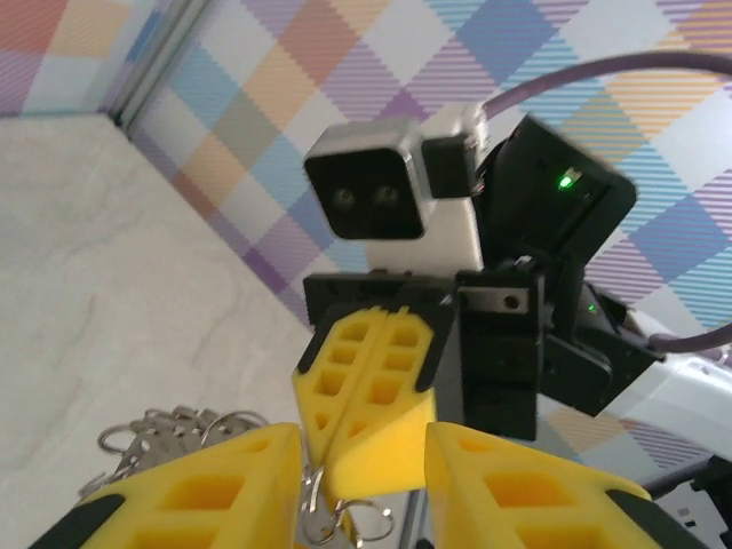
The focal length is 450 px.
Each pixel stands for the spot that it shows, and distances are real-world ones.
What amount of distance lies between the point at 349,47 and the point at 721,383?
0.563 metres

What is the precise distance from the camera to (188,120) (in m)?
0.715

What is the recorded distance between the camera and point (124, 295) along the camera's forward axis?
500 millimetres

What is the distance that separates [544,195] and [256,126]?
56.3cm

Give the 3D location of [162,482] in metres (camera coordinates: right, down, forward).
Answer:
(-0.030, 0.031, 0.068)

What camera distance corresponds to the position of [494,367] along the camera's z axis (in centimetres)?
18.3

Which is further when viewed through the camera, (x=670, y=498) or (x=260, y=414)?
(x=260, y=414)

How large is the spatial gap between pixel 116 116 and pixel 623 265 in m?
0.797

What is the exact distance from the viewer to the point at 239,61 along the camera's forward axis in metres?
0.660

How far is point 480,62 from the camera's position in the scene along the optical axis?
57.7cm

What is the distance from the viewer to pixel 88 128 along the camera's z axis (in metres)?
0.624

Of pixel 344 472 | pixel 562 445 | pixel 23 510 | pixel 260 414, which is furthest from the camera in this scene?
pixel 562 445

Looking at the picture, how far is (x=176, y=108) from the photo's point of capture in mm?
713

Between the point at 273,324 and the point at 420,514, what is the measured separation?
1.087 feet

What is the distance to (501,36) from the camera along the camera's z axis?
0.560 m

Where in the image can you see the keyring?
(172, 429)

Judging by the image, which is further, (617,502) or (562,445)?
(562,445)

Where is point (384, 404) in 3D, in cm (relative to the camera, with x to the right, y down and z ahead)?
(0.8, 4.1, 14.3)
